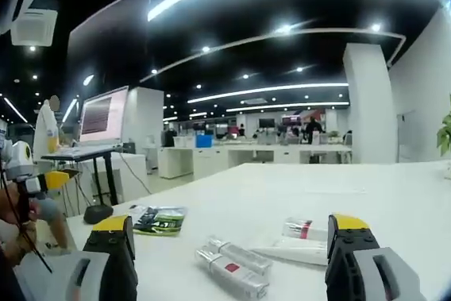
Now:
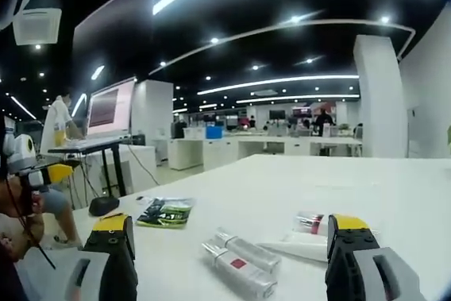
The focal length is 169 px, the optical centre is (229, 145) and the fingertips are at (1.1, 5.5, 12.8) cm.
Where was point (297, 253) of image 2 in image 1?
[287, 256]
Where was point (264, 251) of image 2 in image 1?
[256, 255]
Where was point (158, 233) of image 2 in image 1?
[152, 241]
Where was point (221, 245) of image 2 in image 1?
[215, 251]
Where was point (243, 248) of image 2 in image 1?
[236, 253]
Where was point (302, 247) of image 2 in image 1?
[292, 251]
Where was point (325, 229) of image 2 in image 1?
[314, 233]
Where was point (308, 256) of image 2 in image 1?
[299, 260]
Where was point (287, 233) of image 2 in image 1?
[277, 239]
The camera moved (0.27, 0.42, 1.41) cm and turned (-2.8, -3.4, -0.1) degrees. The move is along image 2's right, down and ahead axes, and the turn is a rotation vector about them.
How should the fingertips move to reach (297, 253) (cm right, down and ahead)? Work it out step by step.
In image 1: (287, 256)
Lens distortion: too large to triangulate
Depth by eye ≈ 19.6 cm
Right of the camera ≈ 10.0 cm
Down from the camera ≈ 15.9 cm
Offset = (right, down, depth) - fingertips = (10.0, 15.9, 19.6) - (1.1, 5.5, 12.8) = (8.9, 10.4, 6.8) cm
Between the fingers? no
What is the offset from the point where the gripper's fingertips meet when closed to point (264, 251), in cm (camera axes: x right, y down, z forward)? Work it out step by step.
In image 1: (256, 255)
Lens distortion: too large to triangulate
Depth by eye ≈ 18.9 cm
Right of the camera ≈ 4.7 cm
Down from the camera ≈ 14.1 cm
Offset = (right, down, depth) - fingertips = (4.7, 14.1, 18.9) - (1.1, 5.5, 12.8) = (3.6, 8.6, 6.1) cm
Between the fingers? no
